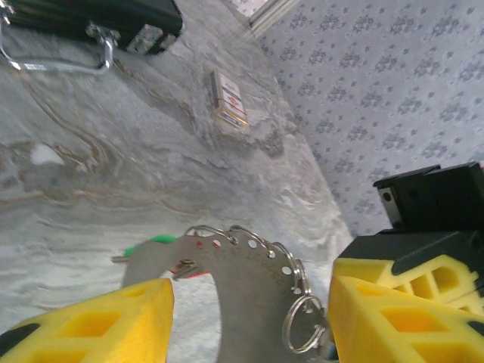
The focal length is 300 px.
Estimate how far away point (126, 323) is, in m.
0.065
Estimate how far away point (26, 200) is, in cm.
20.2
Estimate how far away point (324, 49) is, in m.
0.768
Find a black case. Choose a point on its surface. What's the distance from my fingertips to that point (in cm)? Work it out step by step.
Where the fingertips would meet: pixel (249, 293), depth ≈ 9.3 cm
Black case: pixel (145, 26), depth ≈ 31.2 cm
Ahead = object depth − fingertip depth = 31.2 − 9.3 = 21.9 cm
Right of the fingertips ≈ -10.8 cm
Down from the fingertips ≈ -20.1 cm
Total distance = √(ahead² + right² + down²) = √(21.9² + (-10.8)² + (-20.1)²) = 31.6 cm
